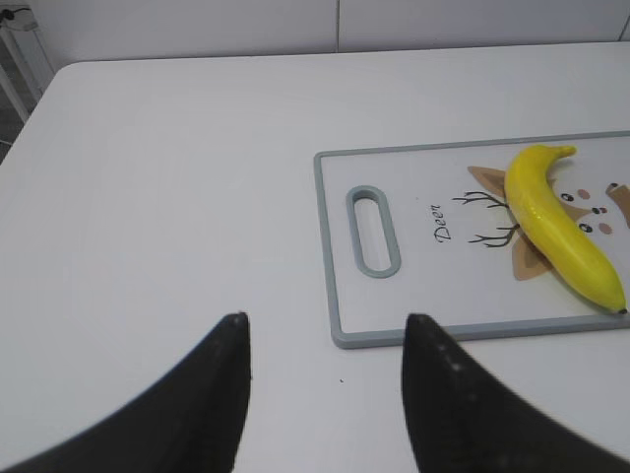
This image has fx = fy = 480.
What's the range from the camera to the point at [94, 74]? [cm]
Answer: About 63.6 cm.
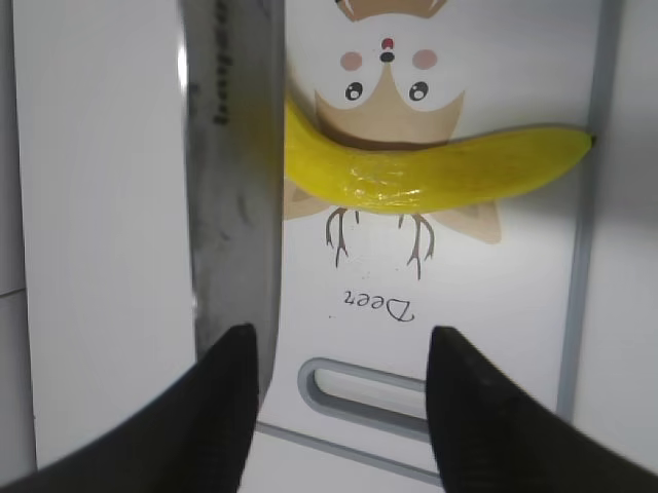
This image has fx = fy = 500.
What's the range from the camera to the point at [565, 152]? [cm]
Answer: About 23.6 cm.
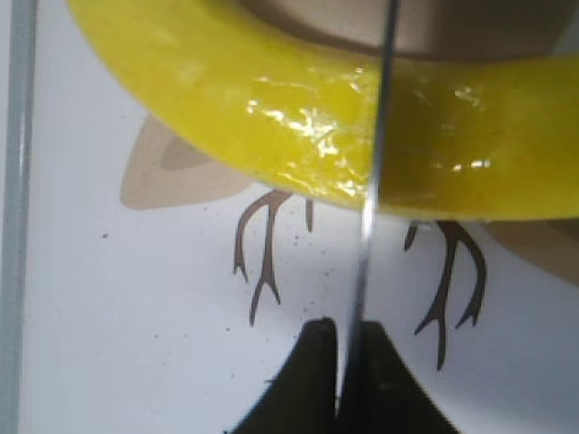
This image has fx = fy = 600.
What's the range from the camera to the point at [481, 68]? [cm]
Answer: About 11.7 cm.
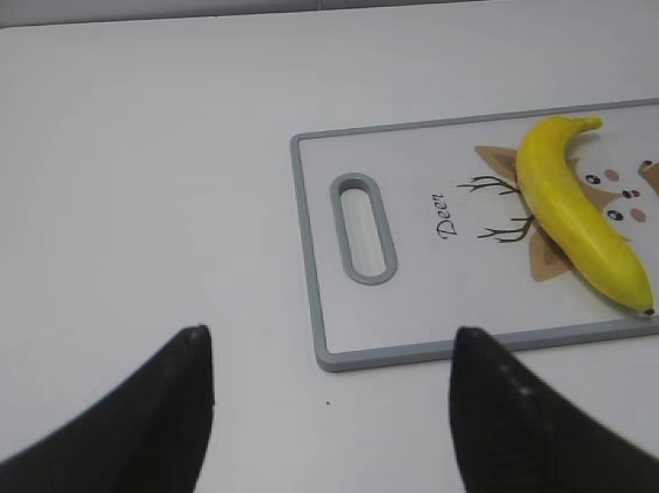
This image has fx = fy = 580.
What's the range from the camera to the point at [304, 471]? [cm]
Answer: About 33.5 cm.
